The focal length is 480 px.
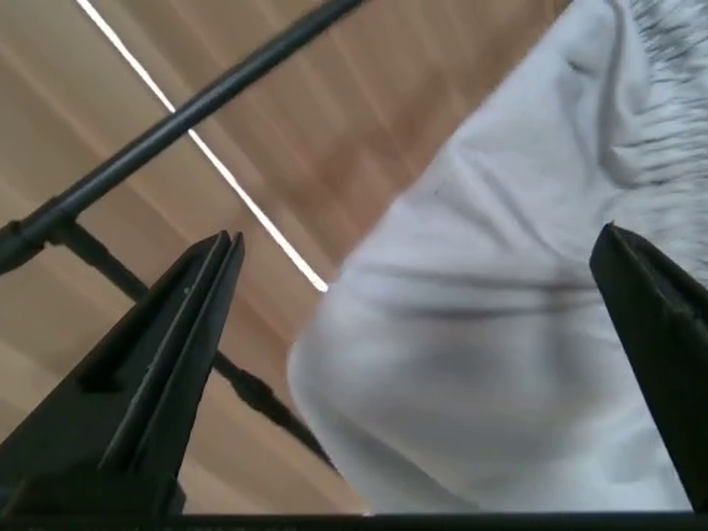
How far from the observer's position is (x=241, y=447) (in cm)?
103.0

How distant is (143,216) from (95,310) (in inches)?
7.37

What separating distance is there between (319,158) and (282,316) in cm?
29.9

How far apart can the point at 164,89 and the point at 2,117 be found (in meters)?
0.20

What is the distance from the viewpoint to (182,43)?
0.66 metres

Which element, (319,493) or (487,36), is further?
(319,493)

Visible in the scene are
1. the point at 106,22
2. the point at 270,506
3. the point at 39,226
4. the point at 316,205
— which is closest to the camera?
the point at 39,226

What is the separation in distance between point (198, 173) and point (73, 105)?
0.18 m

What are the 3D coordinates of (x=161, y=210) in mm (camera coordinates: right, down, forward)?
(-293, -85, 748)

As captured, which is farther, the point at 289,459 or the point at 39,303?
the point at 289,459

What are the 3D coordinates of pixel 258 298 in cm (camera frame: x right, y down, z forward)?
(-17.0, 5.9, 87.2)

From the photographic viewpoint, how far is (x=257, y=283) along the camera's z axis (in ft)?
2.82

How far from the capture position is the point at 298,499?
1173 mm

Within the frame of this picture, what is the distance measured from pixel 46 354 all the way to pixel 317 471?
2.129ft

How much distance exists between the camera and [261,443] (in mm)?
1043

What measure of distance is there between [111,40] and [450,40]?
502 millimetres

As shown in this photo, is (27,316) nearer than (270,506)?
Yes

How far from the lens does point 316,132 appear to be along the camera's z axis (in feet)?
2.58

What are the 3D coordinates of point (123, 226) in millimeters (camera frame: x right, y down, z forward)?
(-347, -59, 739)

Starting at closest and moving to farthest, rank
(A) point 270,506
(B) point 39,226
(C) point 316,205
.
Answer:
(B) point 39,226
(C) point 316,205
(A) point 270,506

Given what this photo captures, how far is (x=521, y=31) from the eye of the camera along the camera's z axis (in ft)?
2.65

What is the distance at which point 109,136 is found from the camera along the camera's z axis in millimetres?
685

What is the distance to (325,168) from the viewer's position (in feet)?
2.68
